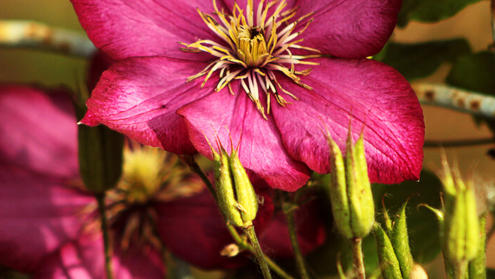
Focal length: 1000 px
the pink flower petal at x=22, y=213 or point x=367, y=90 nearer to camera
point x=367, y=90

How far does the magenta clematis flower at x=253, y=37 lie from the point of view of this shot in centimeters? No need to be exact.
36

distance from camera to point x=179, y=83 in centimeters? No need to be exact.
35

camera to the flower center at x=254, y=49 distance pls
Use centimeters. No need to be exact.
35

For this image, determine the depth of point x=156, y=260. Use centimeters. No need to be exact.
43

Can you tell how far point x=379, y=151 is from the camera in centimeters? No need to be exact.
33

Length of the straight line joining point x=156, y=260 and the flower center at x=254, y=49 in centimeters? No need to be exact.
12

